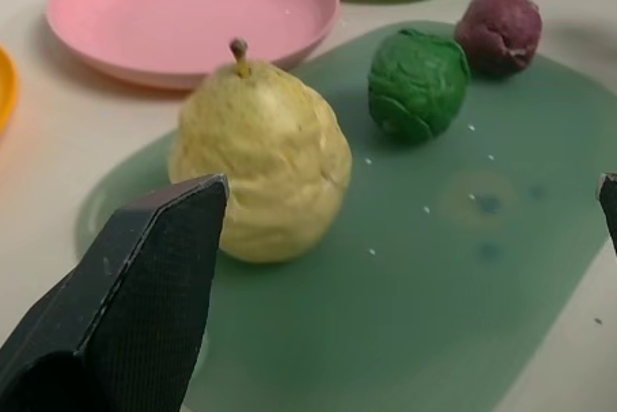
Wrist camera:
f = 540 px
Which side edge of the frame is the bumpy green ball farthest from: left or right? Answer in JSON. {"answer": "left"}
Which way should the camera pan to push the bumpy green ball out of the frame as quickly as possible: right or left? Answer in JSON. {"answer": "left"}
